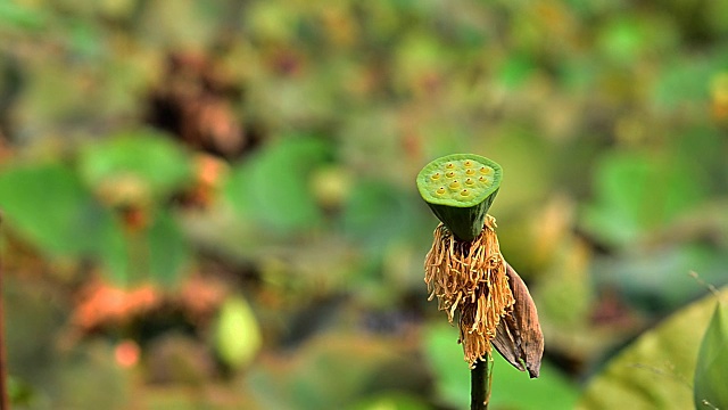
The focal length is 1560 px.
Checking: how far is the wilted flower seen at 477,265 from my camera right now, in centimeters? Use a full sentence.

From the viewpoint of this photo, the wilted flower seen at 477,265 is 76 centimeters away.

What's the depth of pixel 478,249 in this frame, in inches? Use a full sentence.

In camera coordinates, pixel 478,249 has a depth of 30 inches.

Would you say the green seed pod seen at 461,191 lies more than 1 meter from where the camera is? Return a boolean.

False

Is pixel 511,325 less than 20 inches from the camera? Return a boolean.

False

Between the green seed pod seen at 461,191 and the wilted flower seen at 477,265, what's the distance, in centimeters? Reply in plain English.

Straight-line distance, the green seed pod seen at 461,191 to the wilted flower seen at 477,265: 4 centimeters.

